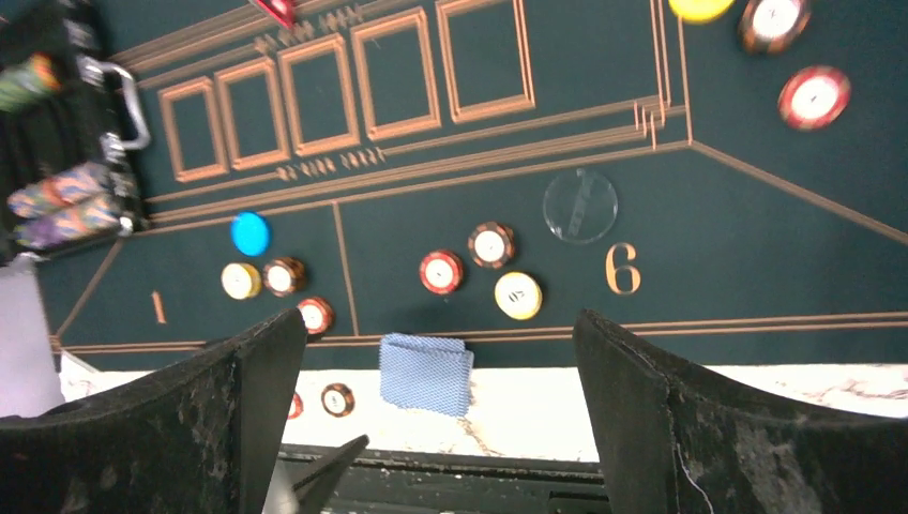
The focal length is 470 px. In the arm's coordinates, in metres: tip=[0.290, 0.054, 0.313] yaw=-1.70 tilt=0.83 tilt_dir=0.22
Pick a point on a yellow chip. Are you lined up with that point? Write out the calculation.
Yellow chip: at (518, 293)
Going straight down, the gripper lands at: (566, 248)
Error right in the picture ≈ -0.039 m
Error up in the picture ≈ -0.040 m
Picture right, in the arm's axes = (cos(yaw), sin(yaw)) = (cos(-1.70), sin(-1.70)) = (-0.129, -0.992)
Picture up, in the arm's axes = (-sin(yaw), cos(yaw)) = (0.992, -0.129)
Move = error right * picture right + error up * picture up = -0.039 * (-0.129, -0.992) + (-0.040) * (0.992, -0.129) = (-0.035, 0.044) m
Goal = tip + move = (0.290, 0.054) + (-0.035, 0.044) = (0.255, 0.098) m
Length of the move = sqrt((-0.035)^2 + 0.044^2) = 0.056 m
Lined up (within 0.02 m)? 0.056 >= 0.02, so no
